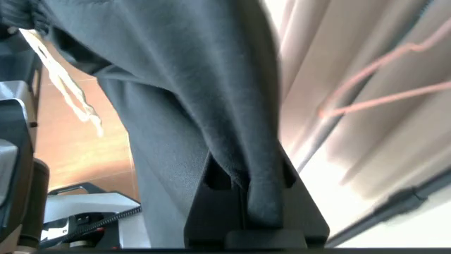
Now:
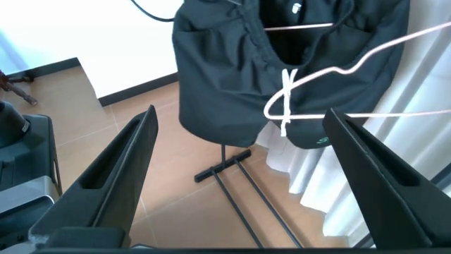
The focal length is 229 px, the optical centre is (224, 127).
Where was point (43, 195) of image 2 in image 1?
[13, 98]
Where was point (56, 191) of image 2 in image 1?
[31, 100]
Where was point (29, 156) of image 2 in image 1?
[11, 60]
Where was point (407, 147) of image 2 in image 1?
[414, 150]
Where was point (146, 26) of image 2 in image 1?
out of view
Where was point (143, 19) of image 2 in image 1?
out of view
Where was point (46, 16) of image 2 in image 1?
out of view
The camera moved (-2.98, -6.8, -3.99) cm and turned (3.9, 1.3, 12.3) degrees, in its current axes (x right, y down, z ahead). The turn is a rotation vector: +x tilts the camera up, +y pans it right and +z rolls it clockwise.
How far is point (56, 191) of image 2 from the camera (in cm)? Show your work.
Same point in image 1: (31, 100)
Lens distortion: small
Corrected for the turn = (31, 100) rotated by (-3.9, -1.3, -12.3) degrees = (22, 158)
Disparity in x = 22 - 56 = -34 px
Pixels from centre = 22 - 224 = -202 px
Depth = (focal length · move right - pixels from centre · move ahead) / disparity = (229 · (-2.98) - (-202) · (-3.99)) / (-34) = (-682.42 - 805.98) / (-34) = -1488.4 / (-34) = 43.8 cm
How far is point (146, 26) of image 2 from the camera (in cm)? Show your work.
Same point in image 1: out of view, so can't triangulate
Estimated depth ≈ 173.3 cm
